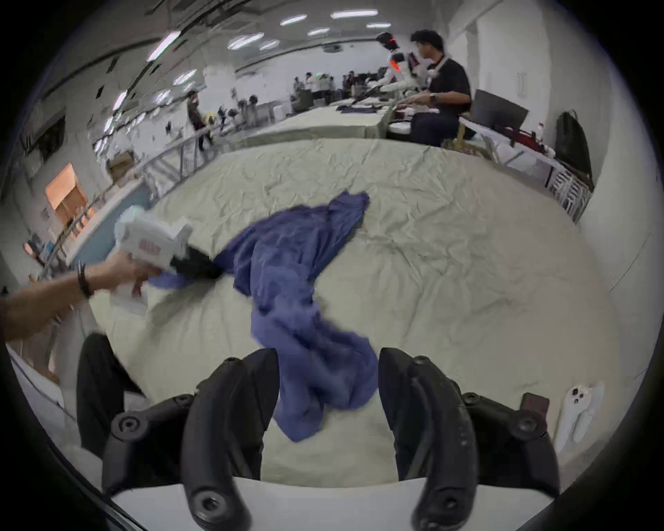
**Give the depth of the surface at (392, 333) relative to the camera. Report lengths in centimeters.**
26.0

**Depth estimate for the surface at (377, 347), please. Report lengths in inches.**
9.8

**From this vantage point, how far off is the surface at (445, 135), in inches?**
41.4

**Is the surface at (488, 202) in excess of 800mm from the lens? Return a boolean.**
False

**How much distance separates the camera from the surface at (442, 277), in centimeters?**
30.5

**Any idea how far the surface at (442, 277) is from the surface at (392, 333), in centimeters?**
13.7

